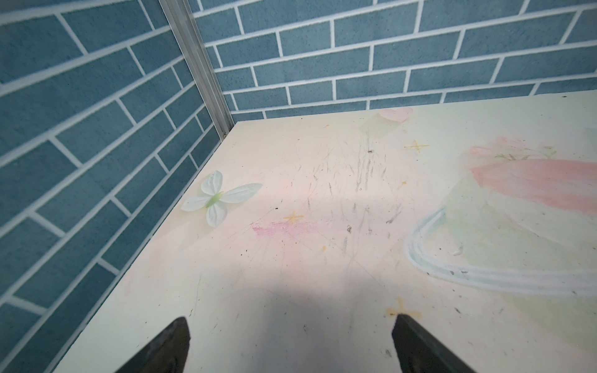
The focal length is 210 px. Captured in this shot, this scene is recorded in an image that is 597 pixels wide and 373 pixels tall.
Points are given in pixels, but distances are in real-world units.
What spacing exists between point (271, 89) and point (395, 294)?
1.338 ft

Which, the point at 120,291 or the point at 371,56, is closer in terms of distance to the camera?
the point at 120,291

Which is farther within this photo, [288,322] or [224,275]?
[224,275]

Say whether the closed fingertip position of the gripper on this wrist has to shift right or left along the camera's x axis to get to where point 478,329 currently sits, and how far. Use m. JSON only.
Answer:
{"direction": "right", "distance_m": 0.135}

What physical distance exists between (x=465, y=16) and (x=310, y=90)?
0.787 ft

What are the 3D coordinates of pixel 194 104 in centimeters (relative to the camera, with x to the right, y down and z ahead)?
(-18.9, -18.2, 41.1)

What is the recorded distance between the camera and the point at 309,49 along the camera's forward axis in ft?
1.203

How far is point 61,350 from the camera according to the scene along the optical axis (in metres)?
0.232

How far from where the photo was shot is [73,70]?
244mm

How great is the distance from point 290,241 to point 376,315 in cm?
10.3

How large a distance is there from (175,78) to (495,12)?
492 millimetres

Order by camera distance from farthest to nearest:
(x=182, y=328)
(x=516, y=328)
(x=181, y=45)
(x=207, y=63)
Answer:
1. (x=207, y=63)
2. (x=181, y=45)
3. (x=516, y=328)
4. (x=182, y=328)

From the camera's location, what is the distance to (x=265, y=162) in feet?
1.125

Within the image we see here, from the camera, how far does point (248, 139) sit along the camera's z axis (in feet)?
1.333

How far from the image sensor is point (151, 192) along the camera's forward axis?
33.7 cm

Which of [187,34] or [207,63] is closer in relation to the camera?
[187,34]

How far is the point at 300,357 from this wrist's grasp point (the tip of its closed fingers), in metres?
0.086

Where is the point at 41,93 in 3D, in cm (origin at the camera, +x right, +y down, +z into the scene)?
(-25.9, -11.0, 22.0)

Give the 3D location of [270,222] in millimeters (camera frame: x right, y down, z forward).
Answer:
(-24, 21, 254)

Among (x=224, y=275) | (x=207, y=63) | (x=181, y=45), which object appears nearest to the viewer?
(x=224, y=275)

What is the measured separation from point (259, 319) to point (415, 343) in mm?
135

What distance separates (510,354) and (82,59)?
482 millimetres

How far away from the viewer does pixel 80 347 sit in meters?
0.199

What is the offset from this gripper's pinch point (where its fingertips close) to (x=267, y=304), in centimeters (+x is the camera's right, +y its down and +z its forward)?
(-2.0, 3.4, 9.6)

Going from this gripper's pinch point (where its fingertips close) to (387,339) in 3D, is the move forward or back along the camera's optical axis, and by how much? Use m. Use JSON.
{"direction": "forward", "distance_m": 0.060}

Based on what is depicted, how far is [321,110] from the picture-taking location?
1.421 feet

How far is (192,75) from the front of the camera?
39.9cm
